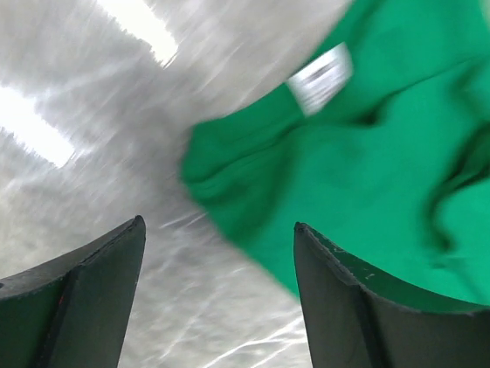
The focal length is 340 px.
- For a robot that picked up the green t-shirt at (399, 171), which way would it carry it to reach the label, left or right in the frame?
A) left
B) right
- A
- If the robot picked up the green t-shirt at (399, 171) and carried it over to the label, would it move up or down in the image?
A) up
B) down
- A
